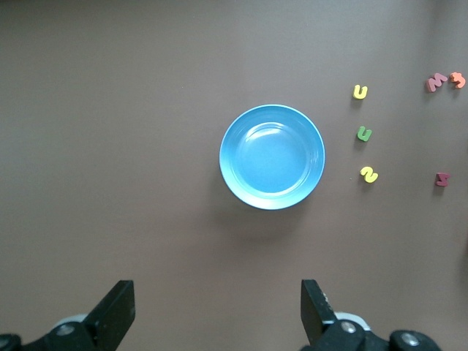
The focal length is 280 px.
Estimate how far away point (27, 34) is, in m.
0.540
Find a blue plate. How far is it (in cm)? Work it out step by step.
Pixel: (272, 153)
Edges: (235, 120), (309, 194)
Apparent size = √((309 − 235)² + (194 − 120)²) = 105 px
True size ≈ 19.5 cm
Distance = focal length × true size ÷ apparent size = 280 × 19.5 ÷ 105 = 52.0 cm
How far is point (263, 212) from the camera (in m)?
0.567
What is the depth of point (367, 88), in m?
0.538
